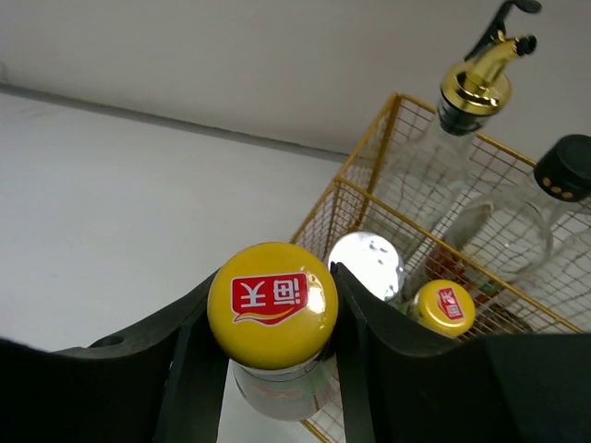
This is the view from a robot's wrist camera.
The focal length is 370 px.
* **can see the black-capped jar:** yes
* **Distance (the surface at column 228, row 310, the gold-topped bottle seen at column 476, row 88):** 16.8 cm
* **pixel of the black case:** black case not visible
